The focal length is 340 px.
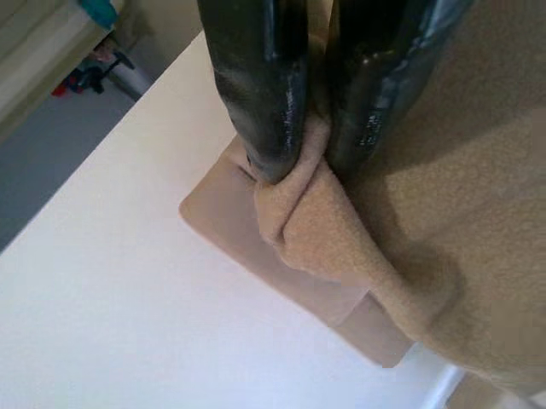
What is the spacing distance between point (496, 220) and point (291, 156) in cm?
6.0

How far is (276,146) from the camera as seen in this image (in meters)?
0.071

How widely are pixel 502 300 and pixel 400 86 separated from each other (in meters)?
0.073

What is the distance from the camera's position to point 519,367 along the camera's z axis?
0.100 metres

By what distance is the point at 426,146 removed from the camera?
8.8cm

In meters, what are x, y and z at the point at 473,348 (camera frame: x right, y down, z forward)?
(0.057, 0.040, 0.100)

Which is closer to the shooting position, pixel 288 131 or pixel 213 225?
pixel 288 131

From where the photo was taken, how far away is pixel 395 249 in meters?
0.095

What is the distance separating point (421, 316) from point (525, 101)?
60 millimetres

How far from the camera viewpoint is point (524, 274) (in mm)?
96

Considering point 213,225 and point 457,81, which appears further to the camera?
point 213,225

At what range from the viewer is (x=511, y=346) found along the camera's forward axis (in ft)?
0.326

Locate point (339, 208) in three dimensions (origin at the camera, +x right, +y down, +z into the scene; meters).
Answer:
(0.015, -0.001, 0.082)

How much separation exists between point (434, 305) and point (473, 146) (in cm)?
4.3

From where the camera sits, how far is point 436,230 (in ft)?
0.307

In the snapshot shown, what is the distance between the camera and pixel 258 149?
0.073 m

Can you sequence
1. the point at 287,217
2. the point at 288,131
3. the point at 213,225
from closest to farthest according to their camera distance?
1. the point at 288,131
2. the point at 287,217
3. the point at 213,225

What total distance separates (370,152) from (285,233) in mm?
33

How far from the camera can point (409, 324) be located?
0.308ft

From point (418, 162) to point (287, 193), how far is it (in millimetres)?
36

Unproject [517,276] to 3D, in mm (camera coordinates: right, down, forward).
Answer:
(67, 18, 96)

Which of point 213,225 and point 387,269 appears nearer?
point 387,269

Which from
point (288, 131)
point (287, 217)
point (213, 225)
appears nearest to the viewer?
point (288, 131)
